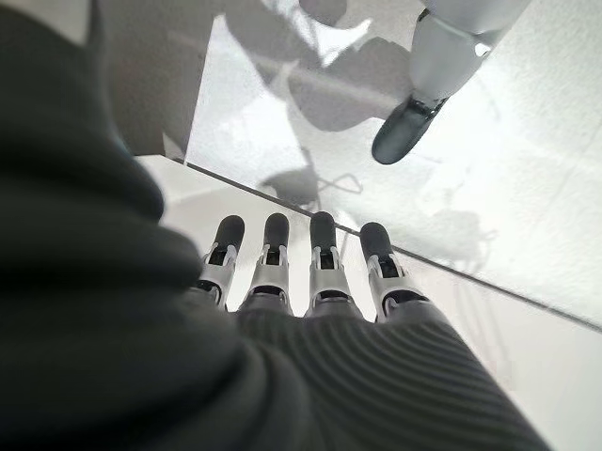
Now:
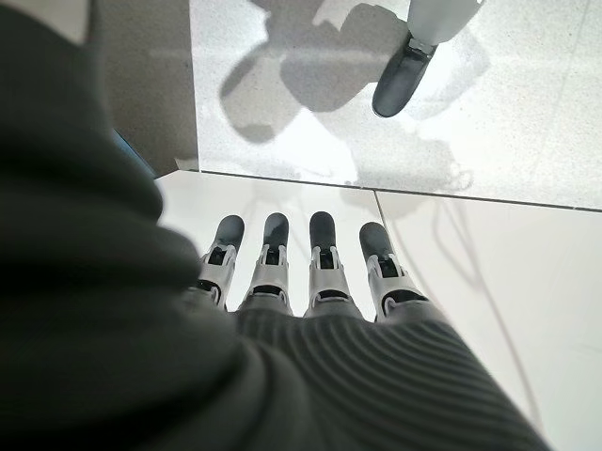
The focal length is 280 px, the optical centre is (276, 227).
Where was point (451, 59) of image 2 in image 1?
[456, 124]
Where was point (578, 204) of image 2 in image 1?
[553, 305]
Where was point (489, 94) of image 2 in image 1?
[487, 169]
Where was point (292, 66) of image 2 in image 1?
[301, 87]
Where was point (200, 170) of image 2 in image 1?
[186, 162]
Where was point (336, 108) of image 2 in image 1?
[333, 139]
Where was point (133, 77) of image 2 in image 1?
[145, 52]
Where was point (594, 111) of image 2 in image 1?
[591, 216]
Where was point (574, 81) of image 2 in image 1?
[578, 180]
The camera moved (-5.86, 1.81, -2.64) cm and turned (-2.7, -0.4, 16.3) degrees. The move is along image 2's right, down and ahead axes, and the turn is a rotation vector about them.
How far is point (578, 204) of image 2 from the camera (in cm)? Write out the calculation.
Same point in image 1: (553, 305)
Lens distortion: too large to triangulate
Estimated depth ≈ 52.2 cm
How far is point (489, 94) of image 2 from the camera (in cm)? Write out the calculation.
Same point in image 1: (487, 169)
Lens distortion: small
Without the rotation = (487, 169) rotated by (2.7, 0.4, -16.3) degrees = (466, 96)
Shift in x = 466 − 489 = -23 px
Pixels from centre = 466 − 276 = 190 px
Depth = (focal length × move right − pixels from centre × move ahead) / shift = (280 × (-5.86) − 190 × (-2.64)) / (-23) = (-1640.8 − (-501.6)) / (-23) = -1139.2 / (-23) = 49.5 cm
